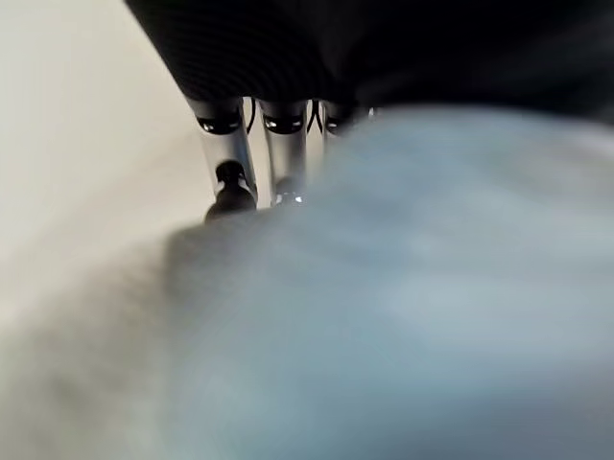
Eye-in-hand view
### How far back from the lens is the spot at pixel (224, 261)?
13.0 centimetres

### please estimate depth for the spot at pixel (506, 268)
7.6 centimetres

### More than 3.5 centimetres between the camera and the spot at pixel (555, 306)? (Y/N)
Y

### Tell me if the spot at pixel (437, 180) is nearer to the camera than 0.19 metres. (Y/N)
Y

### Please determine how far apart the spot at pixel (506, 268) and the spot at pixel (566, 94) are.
4.8 centimetres

